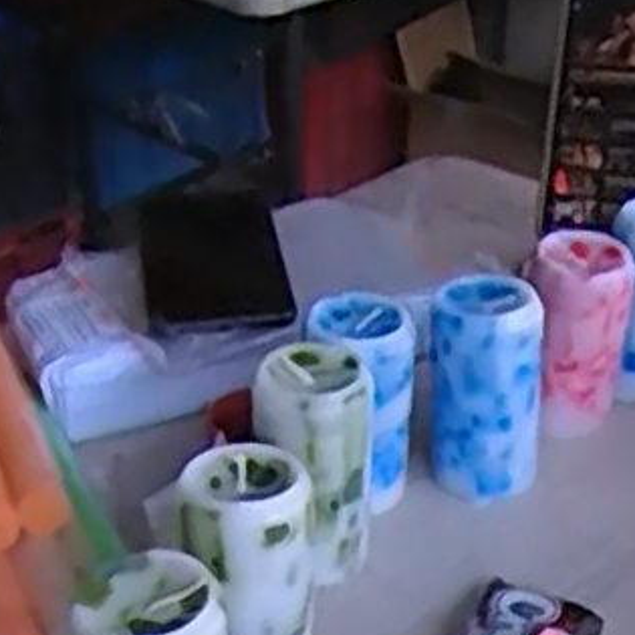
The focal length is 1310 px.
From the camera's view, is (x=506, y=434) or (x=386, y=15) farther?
(x=386, y=15)

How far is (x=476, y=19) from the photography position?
264.9cm

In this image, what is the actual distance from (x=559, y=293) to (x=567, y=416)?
0.255ft

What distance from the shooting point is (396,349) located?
0.575m

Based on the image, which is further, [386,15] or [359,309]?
[386,15]

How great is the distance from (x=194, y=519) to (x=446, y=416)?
18.2 centimetres

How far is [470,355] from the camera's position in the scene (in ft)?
1.934

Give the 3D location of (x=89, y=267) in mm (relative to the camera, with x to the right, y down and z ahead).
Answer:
(-125, -28, 715)

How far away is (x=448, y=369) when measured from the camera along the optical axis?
0.597m

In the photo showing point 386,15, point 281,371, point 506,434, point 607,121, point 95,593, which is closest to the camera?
point 95,593

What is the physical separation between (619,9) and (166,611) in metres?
0.486

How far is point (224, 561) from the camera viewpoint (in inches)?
18.17

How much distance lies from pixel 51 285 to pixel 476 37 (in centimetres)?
203.0

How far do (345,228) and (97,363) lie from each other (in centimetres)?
21.4

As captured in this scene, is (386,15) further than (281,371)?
Yes

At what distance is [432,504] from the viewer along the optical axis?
626mm

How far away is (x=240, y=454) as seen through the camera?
1.624ft

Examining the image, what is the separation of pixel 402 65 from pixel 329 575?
2.099 meters

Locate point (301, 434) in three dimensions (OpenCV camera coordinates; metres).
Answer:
(-0.007, 0.048, 0.537)

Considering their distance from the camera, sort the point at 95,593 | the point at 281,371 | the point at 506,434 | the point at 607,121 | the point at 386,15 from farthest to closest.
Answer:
the point at 386,15 > the point at 607,121 > the point at 506,434 > the point at 281,371 > the point at 95,593

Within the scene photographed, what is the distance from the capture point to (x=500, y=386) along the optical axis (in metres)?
0.594

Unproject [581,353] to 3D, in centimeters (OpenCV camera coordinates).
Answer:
(13.0, 1.8, 64.1)

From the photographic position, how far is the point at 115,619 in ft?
1.398
